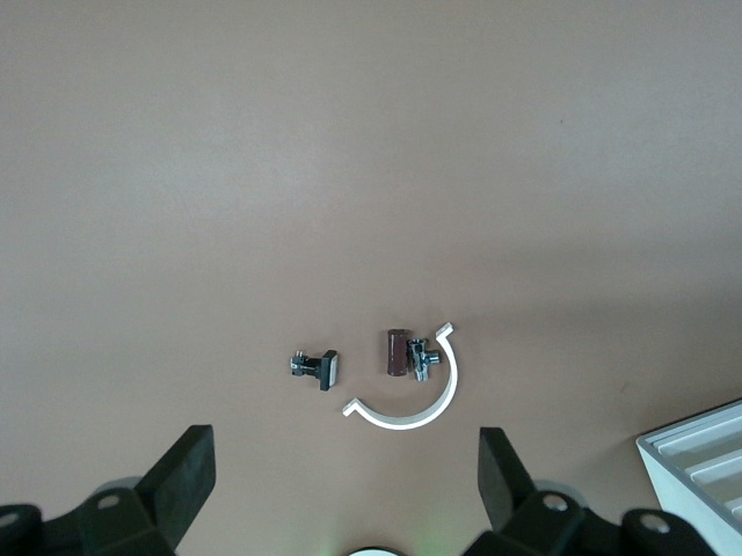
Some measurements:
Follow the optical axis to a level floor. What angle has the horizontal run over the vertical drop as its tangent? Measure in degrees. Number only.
10
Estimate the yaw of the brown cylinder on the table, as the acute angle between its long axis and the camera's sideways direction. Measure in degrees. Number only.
90
